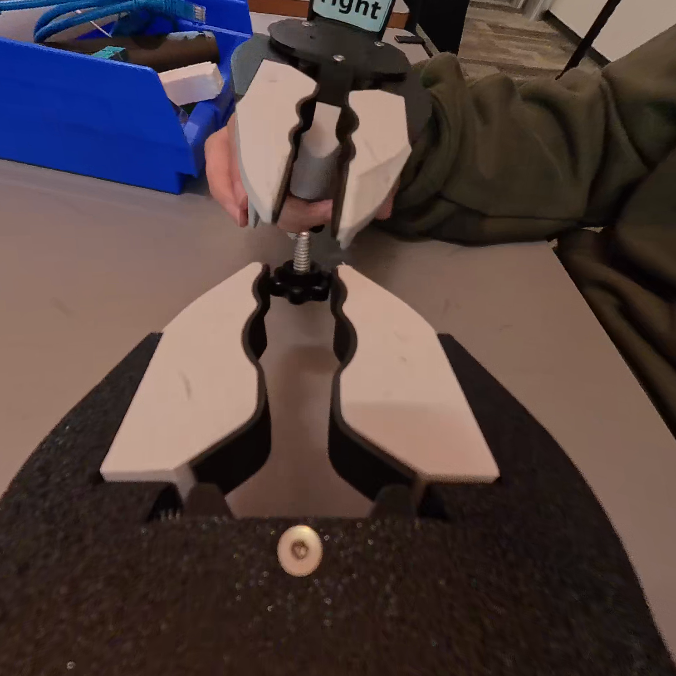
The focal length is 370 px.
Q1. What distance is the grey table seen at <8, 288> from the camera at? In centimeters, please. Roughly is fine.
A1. The camera is 21 centimeters from the grey table seen at <8, 288>.

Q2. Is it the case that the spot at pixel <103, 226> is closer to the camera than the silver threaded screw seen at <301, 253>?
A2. No.

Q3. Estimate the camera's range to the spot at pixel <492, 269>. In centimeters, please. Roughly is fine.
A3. Its depth is about 31 centimeters.

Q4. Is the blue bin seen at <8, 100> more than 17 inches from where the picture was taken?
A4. No.

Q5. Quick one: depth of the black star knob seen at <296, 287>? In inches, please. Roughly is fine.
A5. That's 5 inches.

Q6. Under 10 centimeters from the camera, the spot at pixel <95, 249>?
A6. No.

